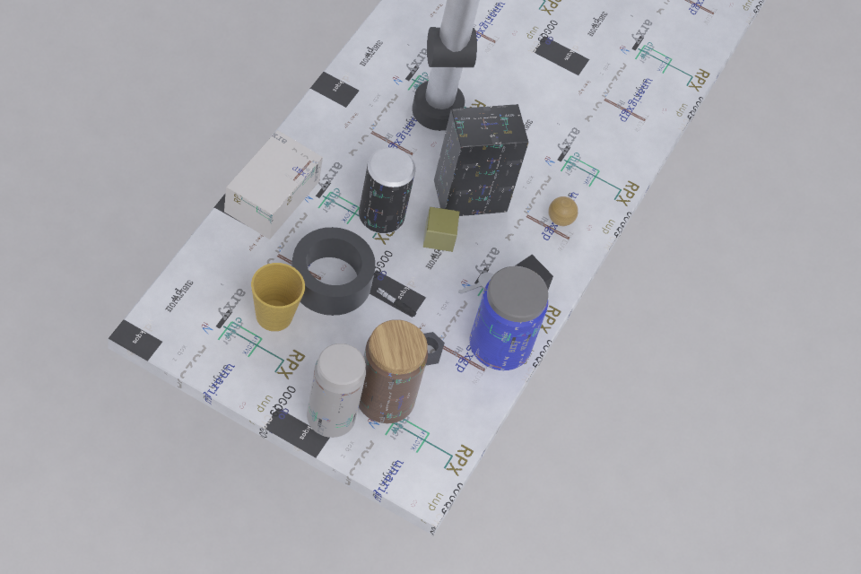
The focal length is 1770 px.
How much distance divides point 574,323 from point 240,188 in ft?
3.337

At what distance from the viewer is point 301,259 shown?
2399 mm

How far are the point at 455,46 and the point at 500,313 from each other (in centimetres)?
41.1

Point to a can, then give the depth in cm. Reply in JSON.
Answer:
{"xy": [387, 190], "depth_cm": 240.6}

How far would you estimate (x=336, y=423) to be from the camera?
2.277m

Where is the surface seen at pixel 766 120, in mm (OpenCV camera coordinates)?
(683, -338, 3604)

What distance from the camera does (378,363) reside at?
2.224 m

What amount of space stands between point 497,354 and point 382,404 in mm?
180

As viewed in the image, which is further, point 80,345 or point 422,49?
point 80,345

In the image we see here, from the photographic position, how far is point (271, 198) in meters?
2.428

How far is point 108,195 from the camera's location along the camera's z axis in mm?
3283

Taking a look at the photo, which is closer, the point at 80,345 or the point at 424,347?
the point at 424,347

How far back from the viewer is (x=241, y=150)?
11.090 ft

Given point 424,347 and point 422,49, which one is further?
point 422,49

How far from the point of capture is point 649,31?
277.2 centimetres

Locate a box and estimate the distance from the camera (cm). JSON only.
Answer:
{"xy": [481, 159], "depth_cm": 241.9}

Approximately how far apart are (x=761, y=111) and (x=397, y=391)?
1610 millimetres

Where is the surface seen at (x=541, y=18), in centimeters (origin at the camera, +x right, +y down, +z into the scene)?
(17.2, -41.7, 275.6)

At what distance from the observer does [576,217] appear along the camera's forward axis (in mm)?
2529
